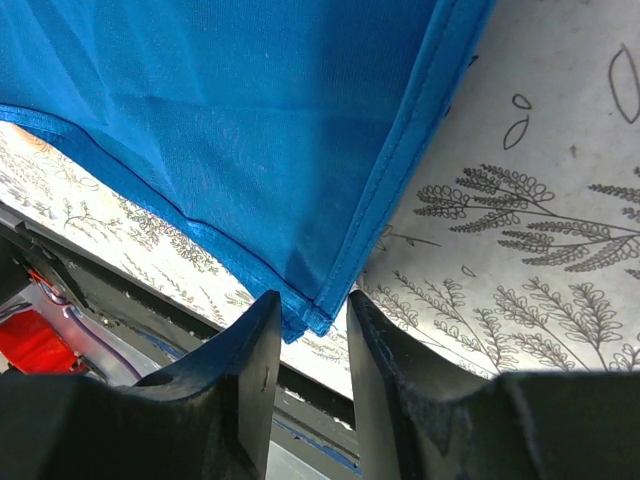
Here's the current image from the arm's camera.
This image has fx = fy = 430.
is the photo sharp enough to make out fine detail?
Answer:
yes, it's mostly sharp, with the stitching and printed leaves easy to make out.
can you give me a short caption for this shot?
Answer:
gripper fingers at the corner of a blue cloth on a leaf-patterned surface.
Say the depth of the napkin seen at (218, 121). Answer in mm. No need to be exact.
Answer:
131 mm
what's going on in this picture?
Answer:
a dark two-fingered gripper is at the corner of a blue cloth lying on a pale surface printed with leafy sprigs.
